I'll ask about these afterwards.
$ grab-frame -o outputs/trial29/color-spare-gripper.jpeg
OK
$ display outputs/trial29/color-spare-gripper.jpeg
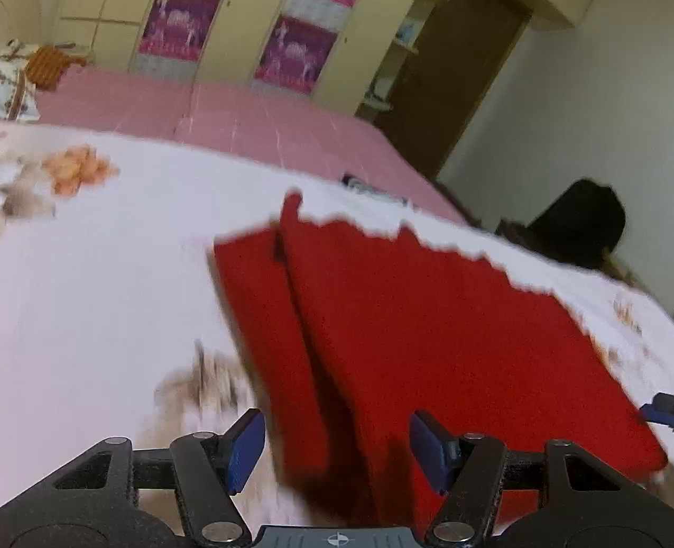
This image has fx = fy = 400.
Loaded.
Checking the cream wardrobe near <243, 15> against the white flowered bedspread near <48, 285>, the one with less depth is the white flowered bedspread.
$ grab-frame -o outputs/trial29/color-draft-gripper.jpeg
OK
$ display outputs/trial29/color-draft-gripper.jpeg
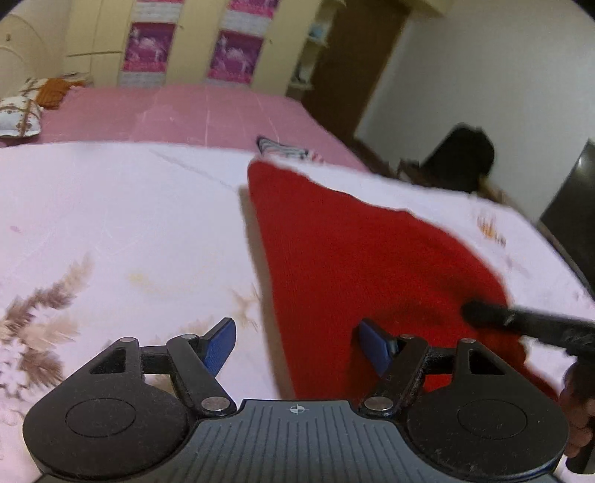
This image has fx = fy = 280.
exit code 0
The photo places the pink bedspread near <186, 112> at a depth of 1.00 m.
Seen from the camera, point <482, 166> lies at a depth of 1.80 m.
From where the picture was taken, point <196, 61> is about 1.73 m away.
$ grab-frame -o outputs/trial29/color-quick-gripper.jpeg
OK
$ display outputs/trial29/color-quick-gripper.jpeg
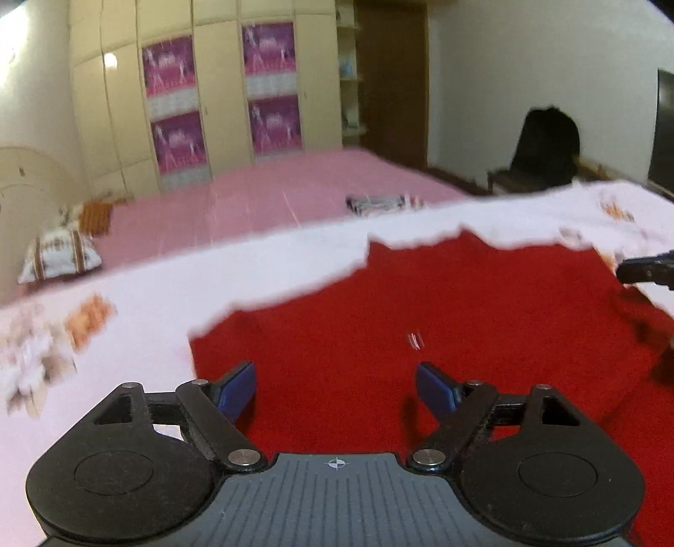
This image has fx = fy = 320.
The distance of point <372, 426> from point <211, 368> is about 0.11 m.
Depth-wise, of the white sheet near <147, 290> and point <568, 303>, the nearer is point <568, 303>.
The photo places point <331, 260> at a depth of 0.31 m.
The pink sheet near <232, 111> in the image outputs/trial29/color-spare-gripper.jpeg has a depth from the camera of 1.33 m.
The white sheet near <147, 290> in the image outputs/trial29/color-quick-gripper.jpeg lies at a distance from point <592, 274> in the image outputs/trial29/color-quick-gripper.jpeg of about 0.48 m.
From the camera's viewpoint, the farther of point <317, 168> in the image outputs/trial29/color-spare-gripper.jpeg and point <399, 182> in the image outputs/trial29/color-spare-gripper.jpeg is point <399, 182> in the image outputs/trial29/color-spare-gripper.jpeg.
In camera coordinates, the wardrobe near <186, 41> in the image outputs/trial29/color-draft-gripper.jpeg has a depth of 1.56 m.
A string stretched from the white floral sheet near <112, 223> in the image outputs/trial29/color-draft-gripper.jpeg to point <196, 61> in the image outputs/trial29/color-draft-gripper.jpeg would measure 2.29 m.
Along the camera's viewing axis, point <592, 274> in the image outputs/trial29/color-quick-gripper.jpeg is 0.27 m out.
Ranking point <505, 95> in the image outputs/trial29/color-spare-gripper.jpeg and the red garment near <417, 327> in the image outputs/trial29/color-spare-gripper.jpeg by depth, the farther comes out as point <505, 95> in the image outputs/trial29/color-spare-gripper.jpeg.
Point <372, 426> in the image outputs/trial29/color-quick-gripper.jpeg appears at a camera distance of 0.16 m.
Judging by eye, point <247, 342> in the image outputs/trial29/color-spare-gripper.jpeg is 0.20 m from the camera.
